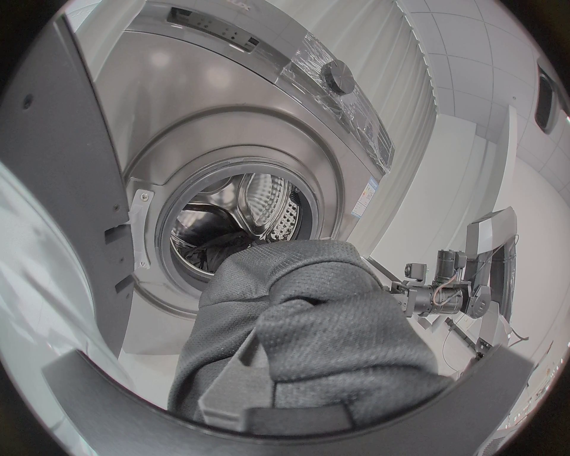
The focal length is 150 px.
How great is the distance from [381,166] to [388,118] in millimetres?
1230

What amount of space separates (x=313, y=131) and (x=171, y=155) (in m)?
0.205

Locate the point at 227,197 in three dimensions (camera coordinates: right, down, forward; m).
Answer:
(-0.195, -0.101, 0.499)

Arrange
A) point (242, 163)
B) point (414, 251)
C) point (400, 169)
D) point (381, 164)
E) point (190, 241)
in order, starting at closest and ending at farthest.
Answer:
1. point (242, 163)
2. point (381, 164)
3. point (190, 241)
4. point (400, 169)
5. point (414, 251)

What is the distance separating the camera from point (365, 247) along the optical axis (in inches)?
82.39

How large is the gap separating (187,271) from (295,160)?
313mm

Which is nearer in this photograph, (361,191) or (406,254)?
(361,191)

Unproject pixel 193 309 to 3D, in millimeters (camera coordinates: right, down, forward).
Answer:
(-204, 185, 290)

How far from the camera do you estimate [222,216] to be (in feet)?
1.749

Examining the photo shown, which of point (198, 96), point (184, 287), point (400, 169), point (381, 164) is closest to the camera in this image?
point (198, 96)

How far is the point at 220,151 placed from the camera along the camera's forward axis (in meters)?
0.180

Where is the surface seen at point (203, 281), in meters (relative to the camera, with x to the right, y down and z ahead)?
(-0.190, 0.126, 0.325)

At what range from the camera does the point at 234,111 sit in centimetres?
15.8

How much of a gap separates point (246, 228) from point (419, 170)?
265.4 centimetres

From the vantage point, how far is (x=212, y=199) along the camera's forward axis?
48.0 cm

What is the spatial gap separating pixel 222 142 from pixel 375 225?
84.79 inches

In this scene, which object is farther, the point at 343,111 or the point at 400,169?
the point at 400,169

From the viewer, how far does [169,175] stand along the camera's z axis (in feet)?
0.530

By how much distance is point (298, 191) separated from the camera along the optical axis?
0.299 m

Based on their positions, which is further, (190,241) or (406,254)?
(406,254)

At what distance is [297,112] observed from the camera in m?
0.189

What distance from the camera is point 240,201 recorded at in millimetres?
525

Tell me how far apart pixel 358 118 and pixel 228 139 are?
23.5cm
